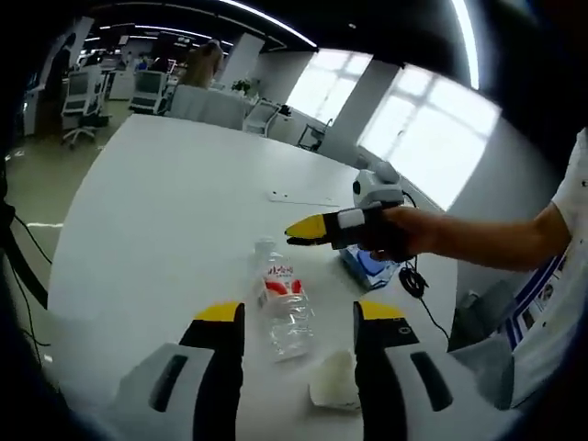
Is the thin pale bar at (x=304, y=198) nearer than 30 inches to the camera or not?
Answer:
Yes
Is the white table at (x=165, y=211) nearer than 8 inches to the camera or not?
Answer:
No
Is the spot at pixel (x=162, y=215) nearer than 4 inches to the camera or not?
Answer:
No
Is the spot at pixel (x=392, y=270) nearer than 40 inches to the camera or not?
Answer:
Yes
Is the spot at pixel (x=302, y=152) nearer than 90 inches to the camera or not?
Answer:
Yes
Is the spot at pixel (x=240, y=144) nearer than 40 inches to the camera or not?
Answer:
Yes
